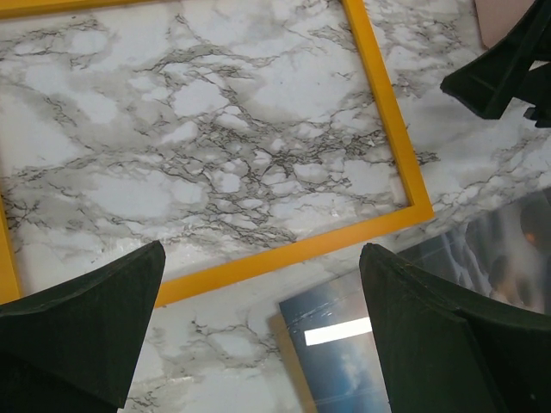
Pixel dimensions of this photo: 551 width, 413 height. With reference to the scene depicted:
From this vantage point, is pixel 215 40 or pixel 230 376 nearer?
pixel 230 376

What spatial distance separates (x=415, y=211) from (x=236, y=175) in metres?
0.206

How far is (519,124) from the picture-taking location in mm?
440

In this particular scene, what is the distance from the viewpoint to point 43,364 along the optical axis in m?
0.072

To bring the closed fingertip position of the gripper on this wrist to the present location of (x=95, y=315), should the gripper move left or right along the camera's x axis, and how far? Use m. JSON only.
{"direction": "left", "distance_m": 0.044}

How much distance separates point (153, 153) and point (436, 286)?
317mm

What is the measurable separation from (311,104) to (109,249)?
26.5 centimetres

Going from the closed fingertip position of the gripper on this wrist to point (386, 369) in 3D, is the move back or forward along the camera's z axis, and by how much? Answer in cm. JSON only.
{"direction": "back", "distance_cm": 3.4}

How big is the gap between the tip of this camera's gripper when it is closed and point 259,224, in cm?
20.9

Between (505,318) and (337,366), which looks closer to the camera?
(505,318)

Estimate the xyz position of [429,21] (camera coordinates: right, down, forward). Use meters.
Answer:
(0.197, -0.247, 0.435)

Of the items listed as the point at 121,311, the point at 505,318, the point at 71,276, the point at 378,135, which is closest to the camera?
the point at 505,318

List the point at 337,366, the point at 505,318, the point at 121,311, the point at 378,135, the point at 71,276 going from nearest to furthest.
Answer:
the point at 505,318 < the point at 121,311 < the point at 71,276 < the point at 337,366 < the point at 378,135

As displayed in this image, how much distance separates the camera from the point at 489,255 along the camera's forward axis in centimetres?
40.1

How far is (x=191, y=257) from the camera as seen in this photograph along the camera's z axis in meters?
0.341

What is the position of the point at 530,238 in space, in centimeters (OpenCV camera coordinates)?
(31.4, 3.5, 41.4)

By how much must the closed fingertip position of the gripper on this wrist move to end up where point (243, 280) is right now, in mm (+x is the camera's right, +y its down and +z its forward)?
(-29, 54, 198)

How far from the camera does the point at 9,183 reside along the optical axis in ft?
1.045

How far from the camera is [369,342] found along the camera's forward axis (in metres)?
0.363

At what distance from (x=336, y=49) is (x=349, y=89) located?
0.174ft

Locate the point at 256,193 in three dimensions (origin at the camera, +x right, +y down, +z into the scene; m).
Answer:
(-0.022, -0.019, 0.362)

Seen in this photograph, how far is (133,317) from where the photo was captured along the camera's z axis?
11.7cm

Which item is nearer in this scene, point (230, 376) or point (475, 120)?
point (230, 376)

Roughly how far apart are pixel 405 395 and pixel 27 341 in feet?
0.321

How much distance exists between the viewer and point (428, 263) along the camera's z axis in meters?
0.385

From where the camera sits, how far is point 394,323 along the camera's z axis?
0.352ft

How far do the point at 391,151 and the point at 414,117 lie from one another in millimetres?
57
